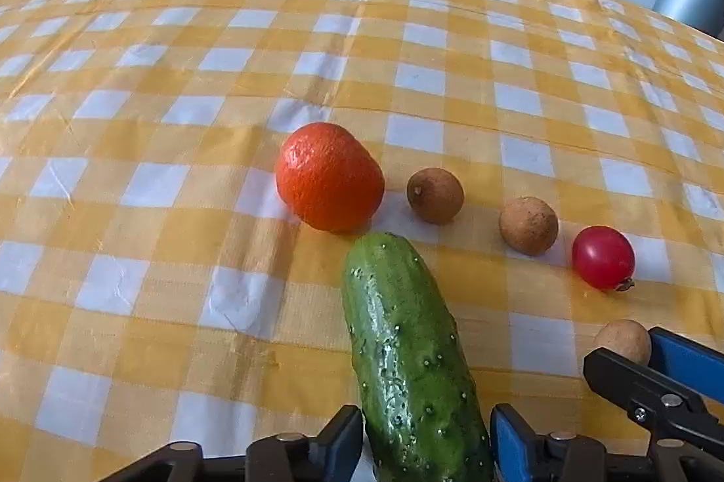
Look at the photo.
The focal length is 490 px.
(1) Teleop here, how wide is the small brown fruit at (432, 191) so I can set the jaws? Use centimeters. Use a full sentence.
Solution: Width-wise, the small brown fruit at (432, 191) comes in at 2.5cm.
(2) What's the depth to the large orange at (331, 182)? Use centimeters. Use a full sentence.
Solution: The large orange at (331, 182) appears at a camera distance of 18.9cm.
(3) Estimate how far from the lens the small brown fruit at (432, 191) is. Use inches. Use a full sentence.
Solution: The camera is separated from the small brown fruit at (432, 191) by 8.4in.
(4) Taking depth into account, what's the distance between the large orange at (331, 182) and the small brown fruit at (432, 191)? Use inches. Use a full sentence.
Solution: A string stretched from the large orange at (331, 182) to the small brown fruit at (432, 191) would measure 1.8in.
